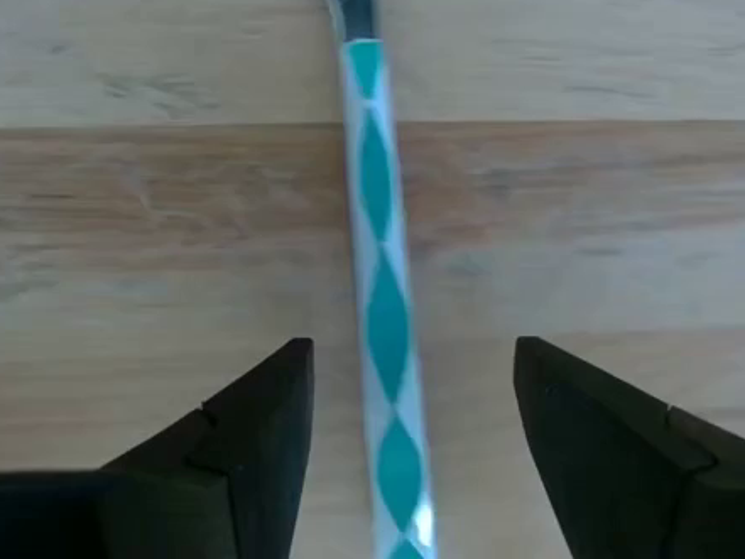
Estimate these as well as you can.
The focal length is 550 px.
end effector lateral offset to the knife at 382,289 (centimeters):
left: 0.6
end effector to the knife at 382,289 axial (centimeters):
0.6
